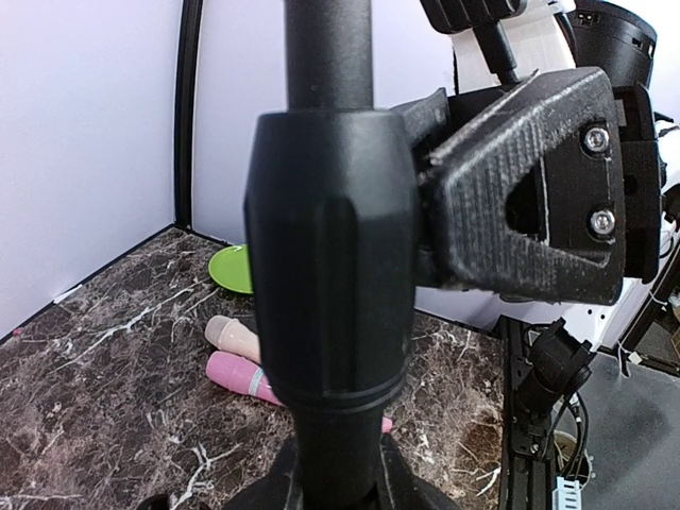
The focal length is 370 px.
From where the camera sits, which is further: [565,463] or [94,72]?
[94,72]

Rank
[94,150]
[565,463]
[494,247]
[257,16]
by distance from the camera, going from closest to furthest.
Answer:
[494,247] → [565,463] → [94,150] → [257,16]

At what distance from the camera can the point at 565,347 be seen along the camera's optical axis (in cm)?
38.1

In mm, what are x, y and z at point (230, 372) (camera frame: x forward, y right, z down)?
(412, -121, 139)

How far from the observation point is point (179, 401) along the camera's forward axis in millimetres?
400

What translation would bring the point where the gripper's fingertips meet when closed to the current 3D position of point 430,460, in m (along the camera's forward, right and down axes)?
(0.288, 0.117, 0.191)

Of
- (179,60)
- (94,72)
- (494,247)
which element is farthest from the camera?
(179,60)

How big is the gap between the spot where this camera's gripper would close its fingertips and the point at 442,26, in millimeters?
139

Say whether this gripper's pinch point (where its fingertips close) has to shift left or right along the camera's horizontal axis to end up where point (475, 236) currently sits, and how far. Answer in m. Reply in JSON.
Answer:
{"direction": "right", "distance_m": 0.018}

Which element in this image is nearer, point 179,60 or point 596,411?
point 596,411

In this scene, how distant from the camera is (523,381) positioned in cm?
45.3

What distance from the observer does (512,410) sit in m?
0.447

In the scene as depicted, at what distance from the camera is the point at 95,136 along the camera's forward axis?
50.6 centimetres

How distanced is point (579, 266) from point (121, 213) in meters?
0.734

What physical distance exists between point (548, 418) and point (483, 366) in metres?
0.139

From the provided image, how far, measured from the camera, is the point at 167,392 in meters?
0.406

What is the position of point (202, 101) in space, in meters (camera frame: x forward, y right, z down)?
(0.679, -0.268, -0.322)

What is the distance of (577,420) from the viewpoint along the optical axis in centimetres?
41.4

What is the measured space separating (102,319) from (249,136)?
432 mm

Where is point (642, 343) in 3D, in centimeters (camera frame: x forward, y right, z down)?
(56.7, 66.8, 18.7)

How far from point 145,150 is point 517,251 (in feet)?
2.413

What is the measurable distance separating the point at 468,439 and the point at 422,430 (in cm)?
6.4

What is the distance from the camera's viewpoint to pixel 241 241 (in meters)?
0.797

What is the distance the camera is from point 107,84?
1.601 ft

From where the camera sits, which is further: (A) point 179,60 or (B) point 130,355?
(A) point 179,60

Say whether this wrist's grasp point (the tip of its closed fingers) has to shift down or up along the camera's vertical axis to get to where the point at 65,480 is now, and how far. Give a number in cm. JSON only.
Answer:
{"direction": "down", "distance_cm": 18.7}

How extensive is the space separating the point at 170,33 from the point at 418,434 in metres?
0.797
